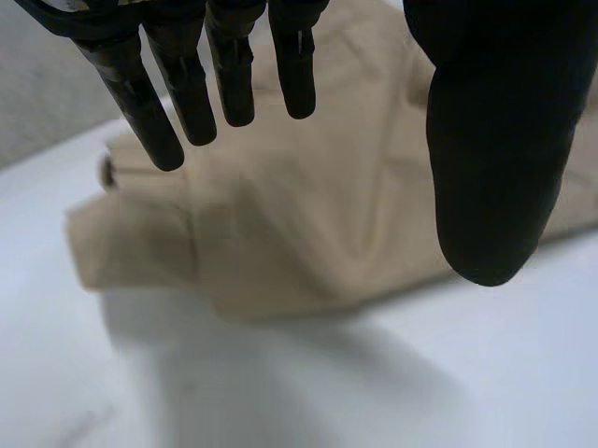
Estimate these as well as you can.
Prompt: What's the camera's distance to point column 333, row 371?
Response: Approx. 15.5cm

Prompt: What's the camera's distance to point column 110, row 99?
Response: Approx. 62.3cm

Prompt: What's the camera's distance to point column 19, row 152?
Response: Approx. 57.5cm

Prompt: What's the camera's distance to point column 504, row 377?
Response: Approx. 14.0cm

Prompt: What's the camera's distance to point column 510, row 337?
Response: Approx. 15.1cm

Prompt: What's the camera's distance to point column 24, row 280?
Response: Approx. 26.2cm

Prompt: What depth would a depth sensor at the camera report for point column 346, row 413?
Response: Approx. 14.0cm

